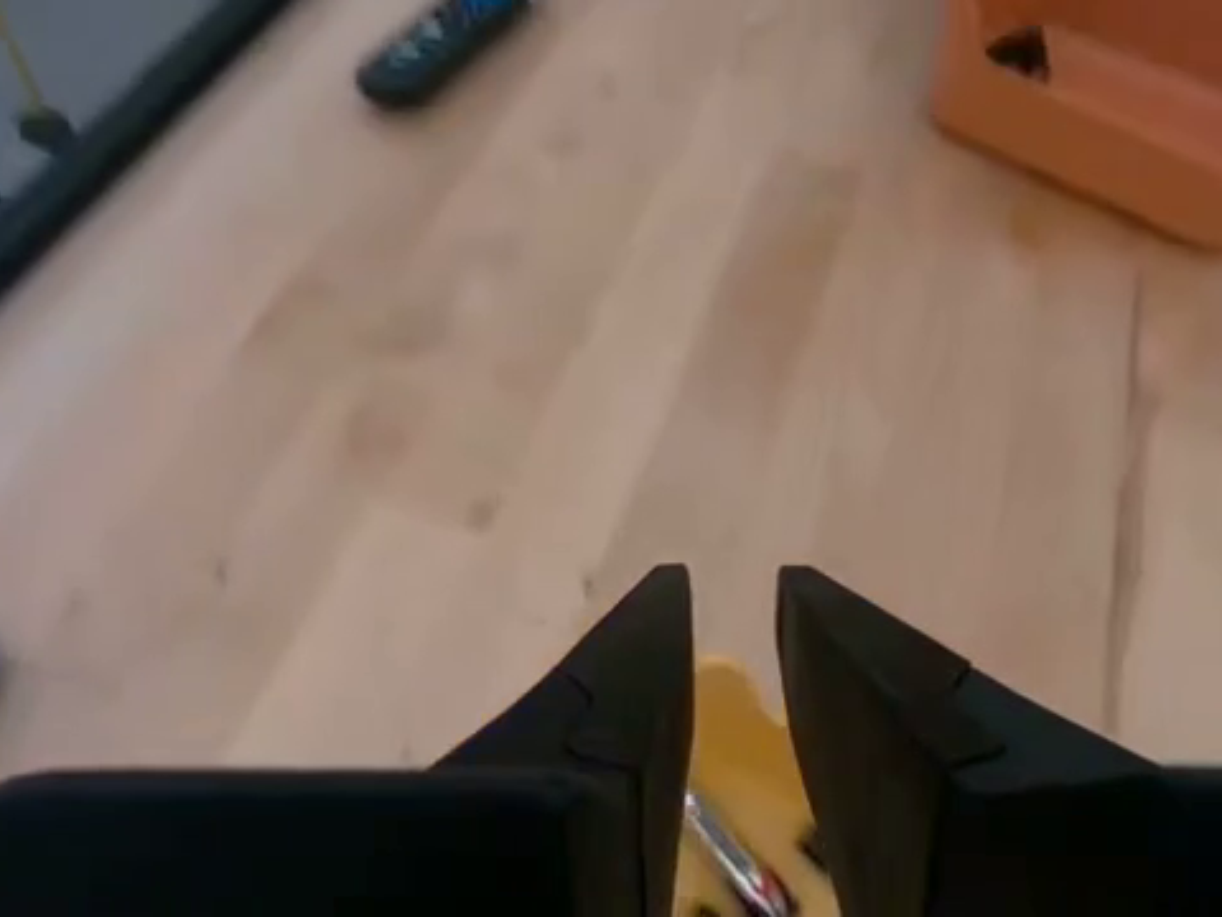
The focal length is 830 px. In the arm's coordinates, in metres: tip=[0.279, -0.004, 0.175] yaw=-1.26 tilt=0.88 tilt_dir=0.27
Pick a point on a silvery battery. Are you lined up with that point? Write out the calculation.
Silvery battery: pixel (714, 849)
Where the gripper would land if lowered straight down: (670, 813)
Offset right in the picture ≈ 0.013 m
Offset up in the picture ≈ -0.011 m
Picture right, in the arm's axes = (cos(yaw), sin(yaw)) = (cos(-1.26), sin(-1.26)) = (0.306, -0.952)
Picture up, in the arm's axes = (-sin(yaw), cos(yaw)) = (0.952, 0.306)
Move = offset right × picture right + offset up × picture up = 0.013 × (0.306, -0.952) + (-0.011) × (0.952, 0.306) = (-0.006, -0.016) m
Goal = tip + move = (0.279, -0.004) + (-0.006, -0.016) = (0.273, -0.020) m
Distance to move = √((-0.006)² + (-0.016)²) = 0.017 m
Lined up (within 0.02 m)? 0.017 < 0.02, so yes
